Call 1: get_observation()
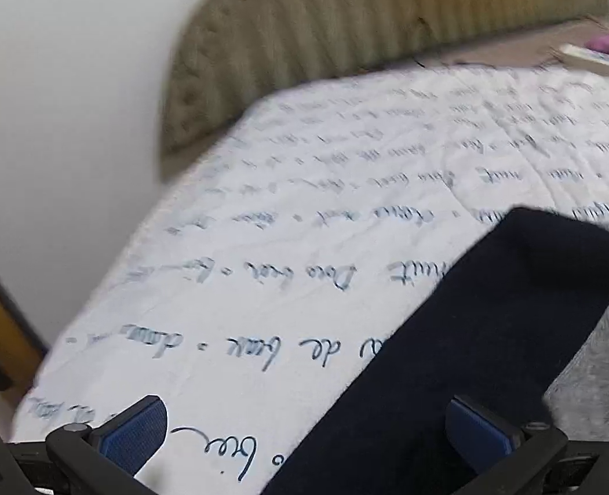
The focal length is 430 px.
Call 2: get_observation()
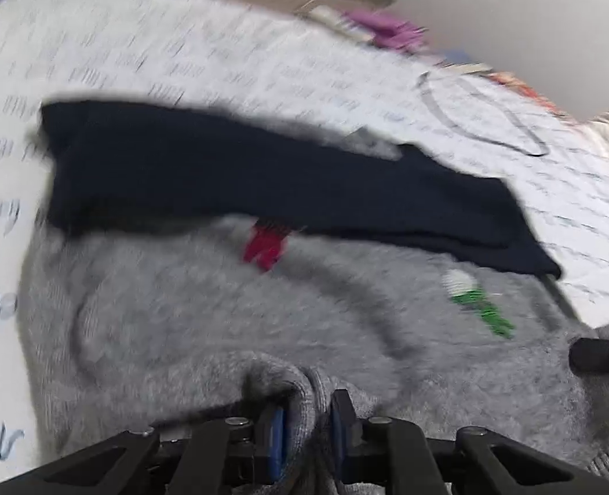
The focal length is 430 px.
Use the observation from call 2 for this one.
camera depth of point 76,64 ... 36.3 centimeters
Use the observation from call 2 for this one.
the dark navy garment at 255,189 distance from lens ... 26.3 centimeters
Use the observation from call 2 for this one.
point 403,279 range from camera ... 27.8 centimeters
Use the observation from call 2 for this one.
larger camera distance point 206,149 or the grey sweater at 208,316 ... point 206,149
